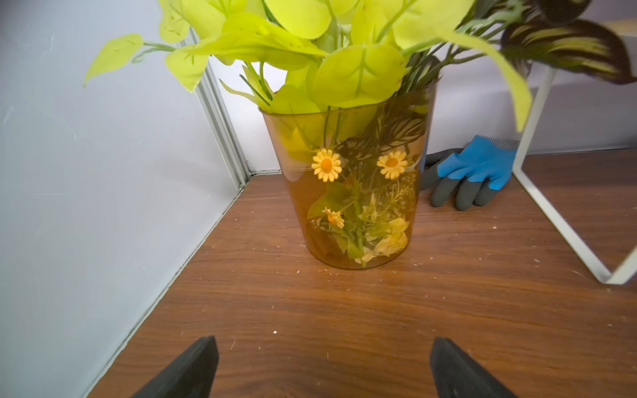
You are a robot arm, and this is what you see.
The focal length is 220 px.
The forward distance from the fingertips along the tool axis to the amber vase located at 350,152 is 11.9 centimetres.
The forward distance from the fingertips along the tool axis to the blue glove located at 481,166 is 25.0 centimetres.
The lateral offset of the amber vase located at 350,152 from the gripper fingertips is 2.6 centimetres right.
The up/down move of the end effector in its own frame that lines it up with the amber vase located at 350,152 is 4.9 centimetres up.
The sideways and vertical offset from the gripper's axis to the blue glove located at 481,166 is 23.1 centimetres right and 0.2 centimetres up.
